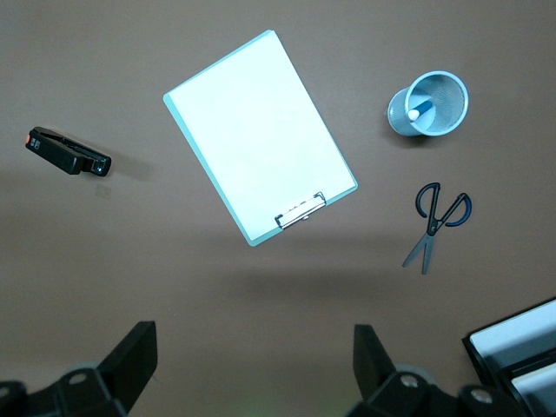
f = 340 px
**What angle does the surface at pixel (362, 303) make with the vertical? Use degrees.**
About 90°.

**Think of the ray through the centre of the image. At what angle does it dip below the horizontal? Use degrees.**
About 83°.

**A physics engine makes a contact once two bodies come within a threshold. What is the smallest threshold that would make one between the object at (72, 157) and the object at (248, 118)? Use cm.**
About 13.5 centimetres.

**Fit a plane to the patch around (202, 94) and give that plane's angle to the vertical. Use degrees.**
About 89°.

